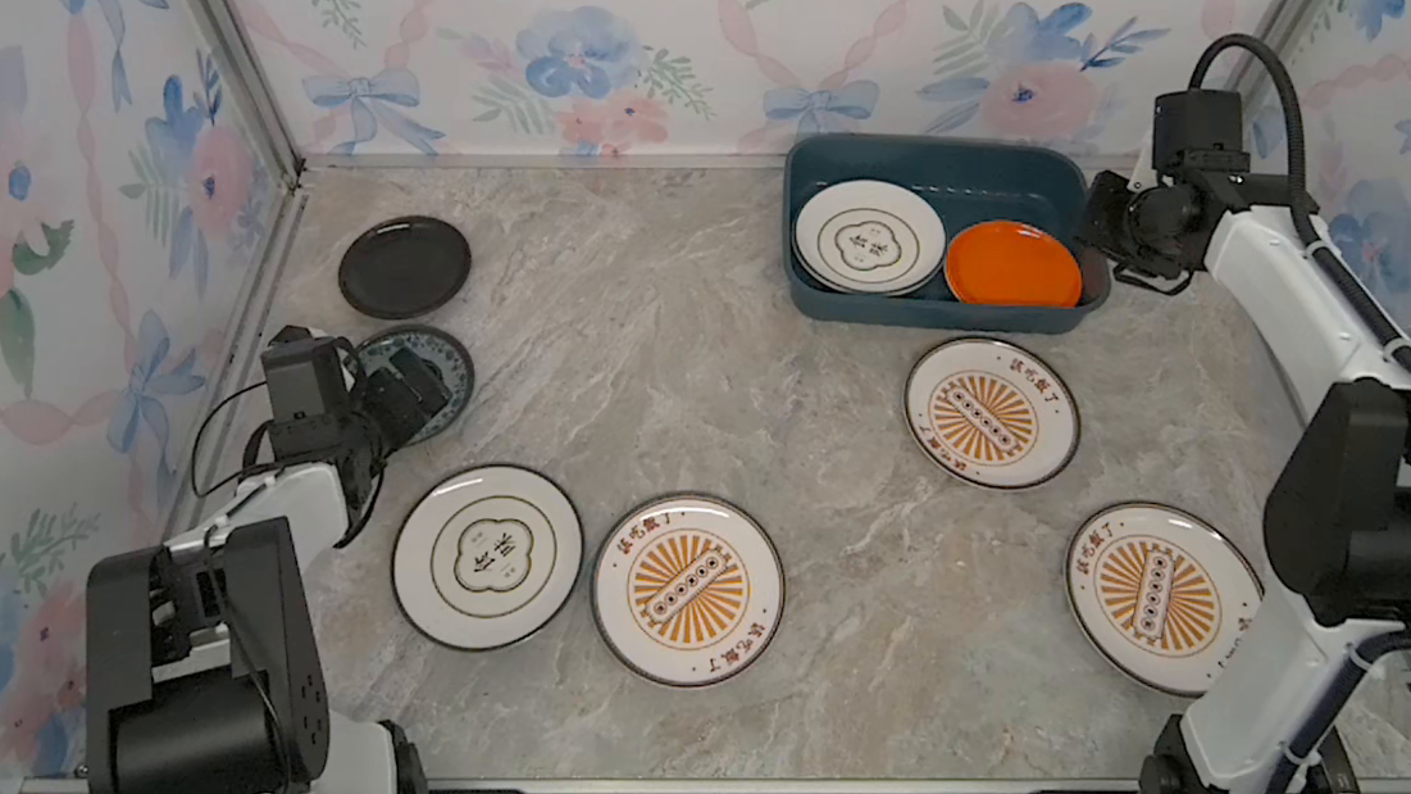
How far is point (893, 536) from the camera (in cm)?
92.0
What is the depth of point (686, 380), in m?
1.027
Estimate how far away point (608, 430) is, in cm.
99.4
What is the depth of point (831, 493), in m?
0.952
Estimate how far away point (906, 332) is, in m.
1.065
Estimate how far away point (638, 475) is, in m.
0.961
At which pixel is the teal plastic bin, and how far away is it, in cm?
(964, 177), 116.1 cm
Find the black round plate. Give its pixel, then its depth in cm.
(409, 264), 111.4 cm
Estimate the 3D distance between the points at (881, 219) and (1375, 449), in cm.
68.2
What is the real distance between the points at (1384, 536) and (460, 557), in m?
0.715
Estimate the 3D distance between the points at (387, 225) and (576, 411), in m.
0.347
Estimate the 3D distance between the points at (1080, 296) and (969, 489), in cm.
27.6
